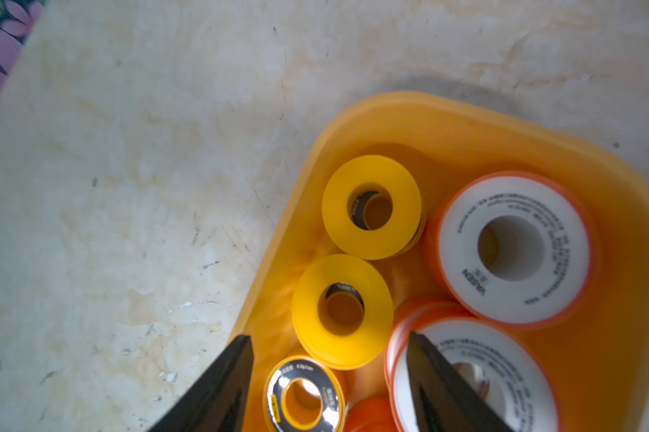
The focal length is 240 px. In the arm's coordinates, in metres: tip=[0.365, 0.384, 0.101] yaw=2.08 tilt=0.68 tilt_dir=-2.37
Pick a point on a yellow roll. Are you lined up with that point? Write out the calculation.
Yellow roll: at (341, 290)
Where the gripper would land if it went straight down: (337, 320)
Offset right in the picture ~ 0.003 m
Offset up in the picture ~ 0.016 m
Picture right, in the arm's axes = (cos(yaw), sin(yaw)) = (cos(2.08), sin(2.08)) = (-0.487, 0.873)
Picture up, in the arm's axes = (-sin(yaw), cos(yaw)) = (-0.873, -0.487)
Move = offset right * picture right + offset up * picture up = 0.003 * (-0.487, 0.873) + 0.016 * (-0.873, -0.487) = (-0.015, -0.005) m
Target = tip + move = (0.365, 0.384) + (-0.015, -0.005) = (0.350, 0.379) m
Distance to move = sqrt((-0.015)**2 + (-0.005)**2) = 0.016 m
Lined up (within 0.02 m)? 0.016 < 0.02, so yes
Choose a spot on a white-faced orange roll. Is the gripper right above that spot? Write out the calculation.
White-faced orange roll: at (510, 249)
Where the gripper would land if it went straight down: (337, 320)
Offset right in the picture ~ 0.102 m
Offset up in the picture ~ 0.038 m
Picture right, in the arm's axes = (cos(yaw), sin(yaw)) = (cos(2.08), sin(2.08)) = (-0.487, 0.873)
Picture up, in the arm's axes = (-sin(yaw), cos(yaw)) = (-0.873, -0.487)
Move = offset right * picture right + offset up * picture up = 0.102 * (-0.487, 0.873) + 0.038 * (-0.873, -0.487) = (-0.083, 0.071) m
Target = tip + move = (0.365, 0.384) + (-0.083, 0.071) = (0.282, 0.455) m
Distance to move = sqrt((-0.083)**2 + 0.071**2) = 0.109 m
Lined up (within 0.02 m)? 0.109 >= 0.02, so no
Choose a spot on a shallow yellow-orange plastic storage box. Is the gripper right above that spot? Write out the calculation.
Shallow yellow-orange plastic storage box: at (452, 141)
Where the gripper would land if it went straight down: (337, 320)
Offset right in the picture ~ 0.067 m
Offset up in the picture ~ 0.095 m
Picture right, in the arm's axes = (cos(yaw), sin(yaw)) = (cos(2.08), sin(2.08)) = (-0.487, 0.873)
Picture up, in the arm's axes = (-sin(yaw), cos(yaw)) = (-0.873, -0.487)
Move = offset right * picture right + offset up * picture up = 0.067 * (-0.487, 0.873) + 0.095 * (-0.873, -0.487) = (-0.116, 0.012) m
Target = tip + move = (0.365, 0.384) + (-0.116, 0.012) = (0.249, 0.396) m
Distance to move = sqrt((-0.116)**2 + 0.012**2) = 0.117 m
Lined up (within 0.02 m)? 0.117 >= 0.02, so no
